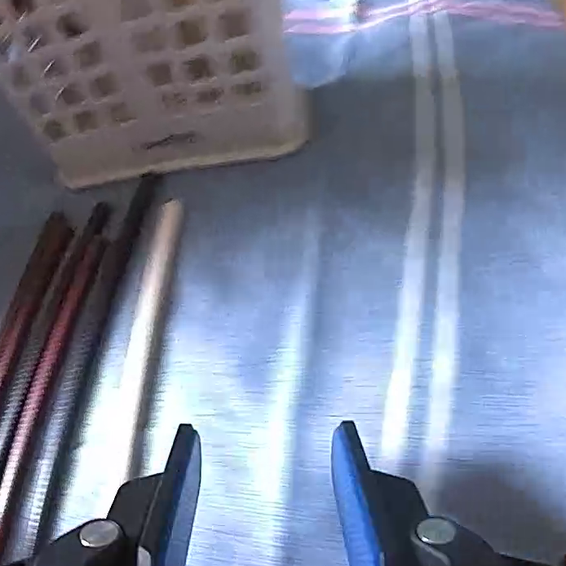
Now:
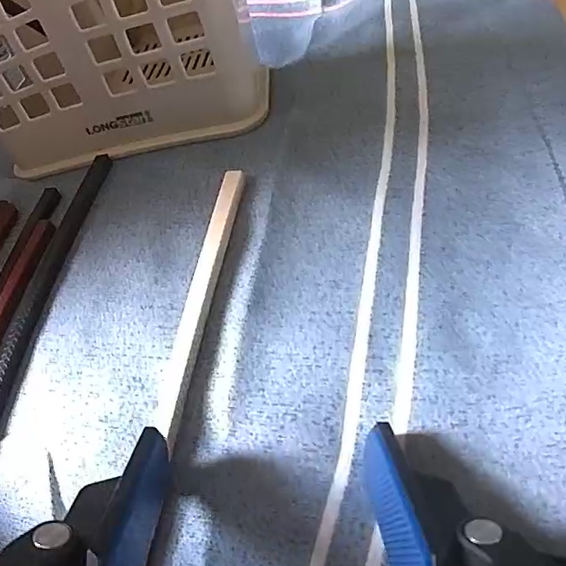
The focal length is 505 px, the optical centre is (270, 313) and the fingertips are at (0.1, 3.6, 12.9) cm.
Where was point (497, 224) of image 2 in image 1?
[520, 262]
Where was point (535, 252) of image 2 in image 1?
[551, 290]
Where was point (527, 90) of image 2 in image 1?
[547, 131]
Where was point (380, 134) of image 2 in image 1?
[413, 166]
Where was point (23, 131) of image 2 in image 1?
[70, 143]
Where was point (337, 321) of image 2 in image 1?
[380, 346]
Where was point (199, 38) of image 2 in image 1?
[254, 71]
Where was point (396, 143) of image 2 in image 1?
[433, 178]
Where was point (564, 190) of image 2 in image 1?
out of view
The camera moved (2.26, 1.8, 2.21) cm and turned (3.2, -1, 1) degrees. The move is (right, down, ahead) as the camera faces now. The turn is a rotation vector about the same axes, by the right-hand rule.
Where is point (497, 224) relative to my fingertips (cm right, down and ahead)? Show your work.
In image 1: (520, 262)
Lens distortion: significant, but it mostly cancels in the depth
With the camera's turn undone = (520, 262) rotated by (-3.2, 1, -1) degrees = (529, 286)
Shift in y = 286 − 224 = 62 px
Pixels from centre = 286 − 313 = -27 px
Depth = (focal length × move down − pixels from centre × move ahead) ÷ shift = (505 × 1.8 − (-27) × 2.21) ÷ 62 = (909 − (-59.67)) ÷ 62 = 968.67 ÷ 62 = 15.6 cm
Right of the camera ≈ 7.7 cm
Down from the camera ≈ -3.0 cm
Offset = (right, down, depth) − fingertips = (7.7, -3.0, 15.6) − (0.1, 3.6, 12.9) = (7.6, -6.6, 2.7) cm
Would the fingertips close on that exact spot? no
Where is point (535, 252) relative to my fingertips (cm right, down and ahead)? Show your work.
In image 1: (551, 290)
Lens distortion: significant, but it mostly cancels in the depth
With the camera's turn undone = (551, 290) rotated by (-3.2, 1, -1) degrees = (562, 313)
Shift in y = 313 − 252 = 61 px
Pixels from centre = 313 − 313 = 0 px
Depth = (focal length × move down − pixels from centre × move ahead) ÷ shift = (505 × 1.8 − 0 × 2.21) ÷ 61 = (909 − 0) ÷ 61 = 909 ÷ 61 = 14.9 cm
Right of the camera ≈ 8.7 cm
Down from the camera ≈ -2.0 cm
Offset = (right, down, depth) − fingertips = (8.7, -2.0, 14.9) − (0.1, 3.6, 12.9) = (8.6, -5.6, 2.0) cm
Would the fingertips close on that exact spot? no
